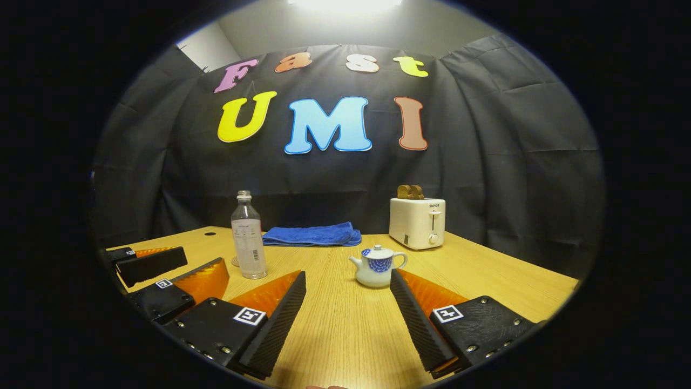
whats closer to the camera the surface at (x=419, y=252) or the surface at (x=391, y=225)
The surface at (x=419, y=252).
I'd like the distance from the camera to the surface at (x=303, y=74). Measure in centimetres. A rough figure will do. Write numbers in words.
Sixty-four centimetres.
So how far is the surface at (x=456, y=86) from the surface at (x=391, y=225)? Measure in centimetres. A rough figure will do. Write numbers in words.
Ninety-four centimetres.
